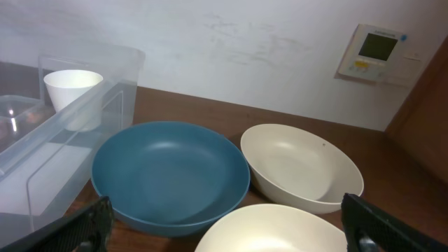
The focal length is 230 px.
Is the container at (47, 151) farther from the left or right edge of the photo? right
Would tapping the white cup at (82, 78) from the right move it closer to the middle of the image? no
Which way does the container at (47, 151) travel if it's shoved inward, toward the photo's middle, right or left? right
